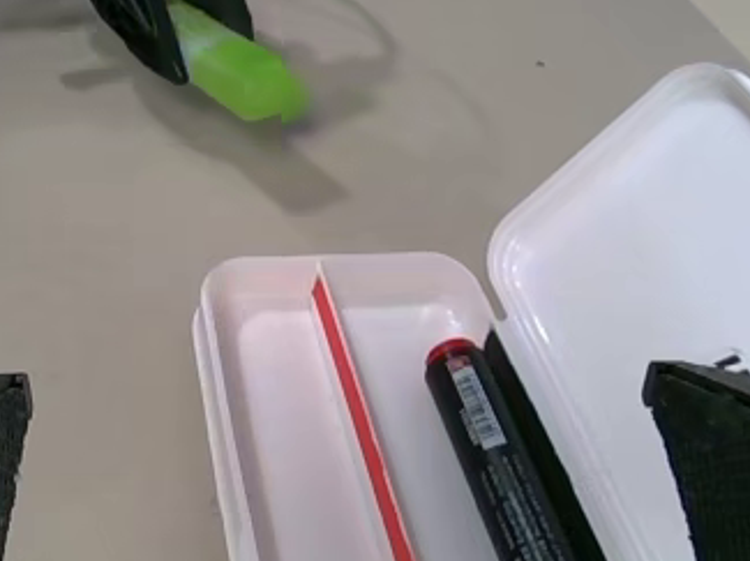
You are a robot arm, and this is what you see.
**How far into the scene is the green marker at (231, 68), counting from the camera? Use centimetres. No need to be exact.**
around 32 cm

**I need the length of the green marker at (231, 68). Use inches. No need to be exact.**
around 2 in

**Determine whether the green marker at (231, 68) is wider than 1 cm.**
yes

